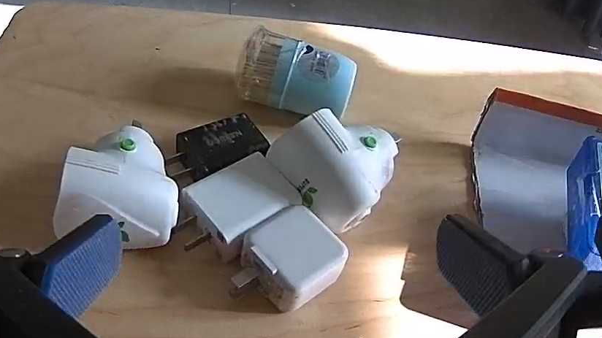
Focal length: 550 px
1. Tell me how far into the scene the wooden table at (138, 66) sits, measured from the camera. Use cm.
36.3 cm from the camera.
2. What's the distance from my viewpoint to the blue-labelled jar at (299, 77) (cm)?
It's about 32.3 cm away.
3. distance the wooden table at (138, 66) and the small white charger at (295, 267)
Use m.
Around 0.189 m.
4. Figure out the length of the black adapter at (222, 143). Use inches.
close to 1.9 in
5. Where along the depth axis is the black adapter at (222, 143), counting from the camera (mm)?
That's 295 mm.
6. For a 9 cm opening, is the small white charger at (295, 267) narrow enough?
Yep.
